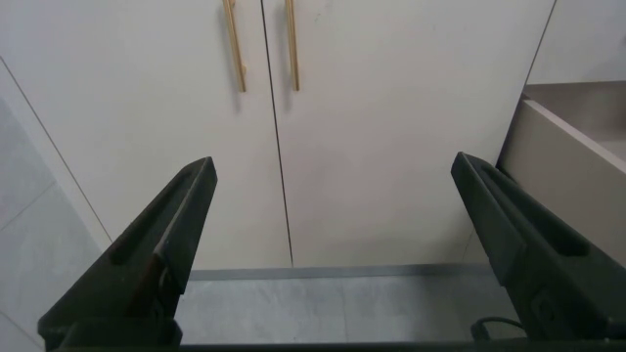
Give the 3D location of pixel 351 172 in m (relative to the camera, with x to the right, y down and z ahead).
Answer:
(0.071, -0.011, 0.594)

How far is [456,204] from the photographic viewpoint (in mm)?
646

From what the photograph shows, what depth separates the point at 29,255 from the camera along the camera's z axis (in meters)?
0.539

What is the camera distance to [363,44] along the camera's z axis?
0.458m

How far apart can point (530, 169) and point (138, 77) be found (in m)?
0.643

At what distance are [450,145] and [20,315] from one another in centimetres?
78.6

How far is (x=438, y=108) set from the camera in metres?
0.520

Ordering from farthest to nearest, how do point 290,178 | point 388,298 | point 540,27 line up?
point 388,298, point 290,178, point 540,27

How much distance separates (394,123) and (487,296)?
544 mm

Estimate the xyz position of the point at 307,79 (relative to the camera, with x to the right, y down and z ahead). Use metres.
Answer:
(-0.009, -0.152, 0.489)

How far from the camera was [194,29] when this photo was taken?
0.443 m

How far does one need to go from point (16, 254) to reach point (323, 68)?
58.5cm

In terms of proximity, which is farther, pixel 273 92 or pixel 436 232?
pixel 436 232

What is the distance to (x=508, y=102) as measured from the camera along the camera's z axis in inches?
20.27

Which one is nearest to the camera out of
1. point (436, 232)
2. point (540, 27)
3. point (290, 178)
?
point (540, 27)

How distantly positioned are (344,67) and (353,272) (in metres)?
0.535

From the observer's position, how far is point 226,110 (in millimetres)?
516

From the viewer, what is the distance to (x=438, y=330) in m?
0.734

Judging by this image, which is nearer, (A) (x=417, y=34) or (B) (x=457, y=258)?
(A) (x=417, y=34)

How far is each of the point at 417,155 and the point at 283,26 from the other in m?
0.314

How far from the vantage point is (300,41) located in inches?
17.91

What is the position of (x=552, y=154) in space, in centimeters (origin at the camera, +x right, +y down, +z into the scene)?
(35.9, -3.7, 47.5)

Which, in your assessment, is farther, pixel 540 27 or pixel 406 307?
pixel 406 307
